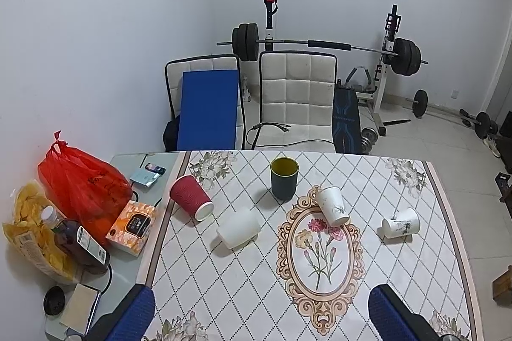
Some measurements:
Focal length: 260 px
Input: Would the red plastic bag at pixel column 88, row 189 be right of centre in a horizontally flipped copy of this image?
Output: yes
Input: Would pulling the red plastic bag at pixel column 88, row 189 to the left bring it closer to the centre of the photo?
Output: no
Input: Would denying that the printed white cup at pixel column 330, row 199 is to the left of the bottle at pixel column 72, row 237 be a mistake?
Output: no
Input: If we keep only the pixel columns to the left of the bottle at pixel column 72, row 237's center, is the printed white cup at pixel column 330, row 199's center kept?
Output: no
